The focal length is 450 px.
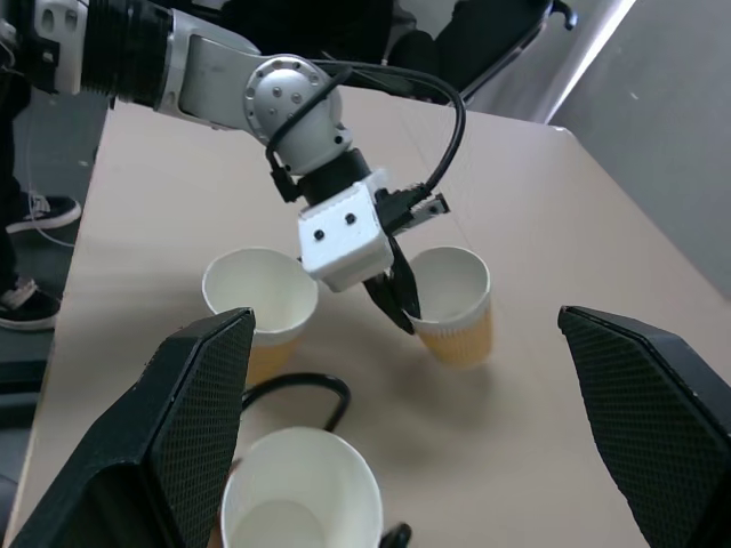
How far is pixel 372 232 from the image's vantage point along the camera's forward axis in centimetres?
23.4

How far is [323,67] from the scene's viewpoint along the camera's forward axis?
0.904 feet

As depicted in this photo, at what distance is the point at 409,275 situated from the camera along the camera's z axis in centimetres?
32.7

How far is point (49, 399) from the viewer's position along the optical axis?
29.0 cm

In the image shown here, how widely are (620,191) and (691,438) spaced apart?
0.833m

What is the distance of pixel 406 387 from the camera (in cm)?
37.1

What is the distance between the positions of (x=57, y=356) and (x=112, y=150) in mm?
246

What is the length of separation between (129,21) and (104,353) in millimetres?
218

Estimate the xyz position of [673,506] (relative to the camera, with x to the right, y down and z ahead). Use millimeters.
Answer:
(47, 35, 67)

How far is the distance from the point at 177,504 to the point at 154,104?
27.6 cm

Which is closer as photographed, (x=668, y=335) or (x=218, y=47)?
(x=668, y=335)

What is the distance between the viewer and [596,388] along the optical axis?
0.089 meters

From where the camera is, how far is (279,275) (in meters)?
0.329

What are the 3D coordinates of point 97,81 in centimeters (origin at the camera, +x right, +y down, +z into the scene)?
(-15.5, -11.4, 26.3)

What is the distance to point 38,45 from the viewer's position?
0.792ft

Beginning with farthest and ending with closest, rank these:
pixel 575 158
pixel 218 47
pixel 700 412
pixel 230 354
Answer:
1. pixel 575 158
2. pixel 218 47
3. pixel 230 354
4. pixel 700 412

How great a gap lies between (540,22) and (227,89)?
952 millimetres

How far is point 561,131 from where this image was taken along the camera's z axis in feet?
2.850

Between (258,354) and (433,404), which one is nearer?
(258,354)

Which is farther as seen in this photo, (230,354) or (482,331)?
(482,331)

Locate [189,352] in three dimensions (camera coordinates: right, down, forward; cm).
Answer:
(-2.8, 1.3, 7.4)

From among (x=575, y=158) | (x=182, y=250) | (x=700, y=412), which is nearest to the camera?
(x=700, y=412)
